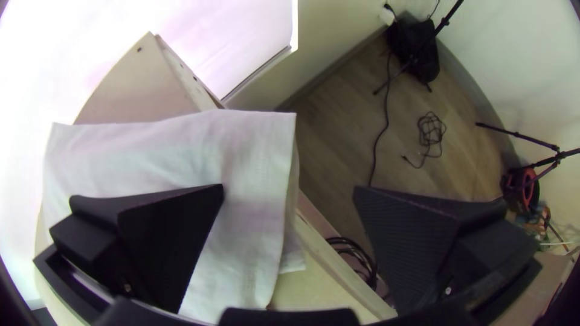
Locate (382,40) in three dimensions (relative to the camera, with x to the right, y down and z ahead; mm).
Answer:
(603, -634, 1142)

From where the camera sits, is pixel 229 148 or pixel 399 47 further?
pixel 399 47

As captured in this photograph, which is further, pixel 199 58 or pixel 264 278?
pixel 199 58

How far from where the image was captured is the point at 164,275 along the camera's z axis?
5.2cm

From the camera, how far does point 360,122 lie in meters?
1.057

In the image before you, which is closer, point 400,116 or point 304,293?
point 304,293

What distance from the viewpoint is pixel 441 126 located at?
1.035 m

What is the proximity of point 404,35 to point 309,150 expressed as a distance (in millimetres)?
847

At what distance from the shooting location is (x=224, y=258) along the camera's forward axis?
0.122 metres

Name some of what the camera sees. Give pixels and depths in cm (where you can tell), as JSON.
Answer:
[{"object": "black bag", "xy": [417, 51], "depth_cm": 87.2}, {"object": "pale cloth", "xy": [248, 163]}]

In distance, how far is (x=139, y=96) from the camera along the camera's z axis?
162 millimetres

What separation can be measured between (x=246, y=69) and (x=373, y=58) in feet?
2.992

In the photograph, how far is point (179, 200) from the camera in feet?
0.218

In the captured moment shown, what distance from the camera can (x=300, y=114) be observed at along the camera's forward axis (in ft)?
3.529

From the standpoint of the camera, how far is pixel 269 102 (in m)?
0.880

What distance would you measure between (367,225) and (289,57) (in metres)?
0.644

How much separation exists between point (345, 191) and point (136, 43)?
1014mm

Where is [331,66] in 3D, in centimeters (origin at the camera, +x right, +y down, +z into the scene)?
(22.3, -37.0, 102.0)
